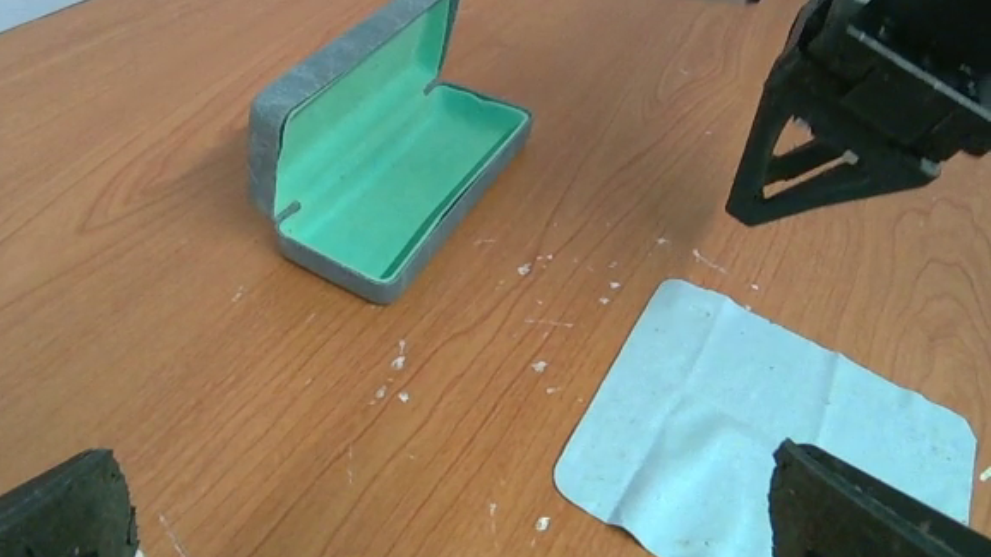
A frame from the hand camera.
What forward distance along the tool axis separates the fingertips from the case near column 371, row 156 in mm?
276
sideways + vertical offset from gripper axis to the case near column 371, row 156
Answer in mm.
left: 40 / down: 37
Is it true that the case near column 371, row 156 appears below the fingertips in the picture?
no
